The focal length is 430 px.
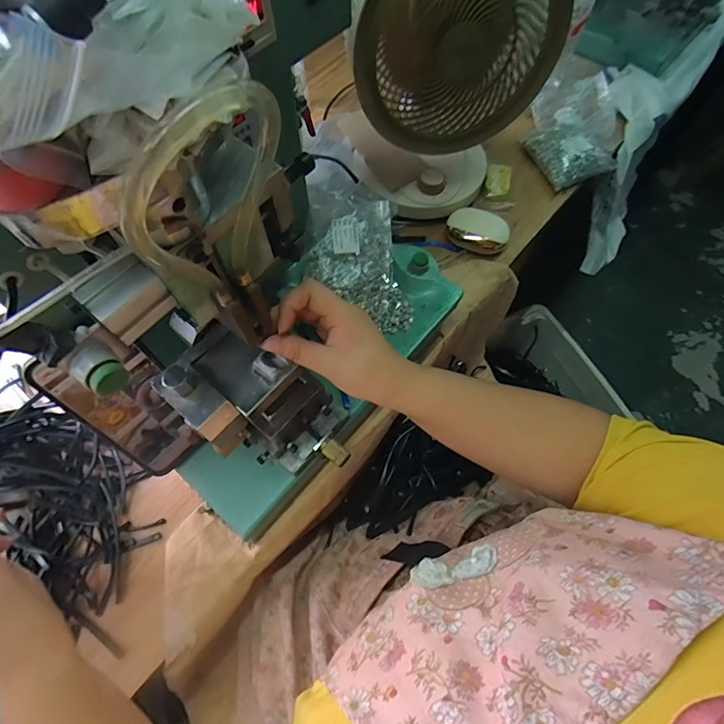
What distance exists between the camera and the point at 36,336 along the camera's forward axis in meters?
0.211

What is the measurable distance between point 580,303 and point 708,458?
1314mm

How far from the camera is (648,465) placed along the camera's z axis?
31.2 cm

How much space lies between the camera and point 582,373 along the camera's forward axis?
3.615 feet

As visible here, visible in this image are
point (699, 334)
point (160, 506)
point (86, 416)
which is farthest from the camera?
point (699, 334)

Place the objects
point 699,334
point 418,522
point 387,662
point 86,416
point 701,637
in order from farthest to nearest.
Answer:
point 699,334 > point 418,522 > point 86,416 > point 387,662 > point 701,637

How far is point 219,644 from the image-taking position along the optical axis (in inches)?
21.84

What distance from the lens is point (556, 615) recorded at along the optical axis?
24.4 cm

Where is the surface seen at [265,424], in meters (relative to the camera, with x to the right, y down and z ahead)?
(-0.086, 0.055, 0.385)

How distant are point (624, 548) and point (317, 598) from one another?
0.323 metres

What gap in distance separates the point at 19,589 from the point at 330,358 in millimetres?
245

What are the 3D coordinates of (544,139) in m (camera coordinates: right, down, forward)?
(0.286, -0.349, 0.678)

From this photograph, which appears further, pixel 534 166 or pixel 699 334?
pixel 699 334

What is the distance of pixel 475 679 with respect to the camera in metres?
0.237

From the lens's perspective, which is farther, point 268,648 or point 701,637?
point 268,648

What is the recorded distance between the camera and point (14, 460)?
0.461 metres

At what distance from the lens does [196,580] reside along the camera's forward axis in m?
0.432

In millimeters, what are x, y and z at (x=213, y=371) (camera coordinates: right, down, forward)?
(-118, 8, 345)

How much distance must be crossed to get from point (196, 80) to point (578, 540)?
1.068 ft

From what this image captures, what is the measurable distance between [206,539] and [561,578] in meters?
0.345

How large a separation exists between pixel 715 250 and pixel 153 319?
207.6 cm

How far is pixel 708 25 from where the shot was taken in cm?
82.4

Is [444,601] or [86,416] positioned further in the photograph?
[86,416]
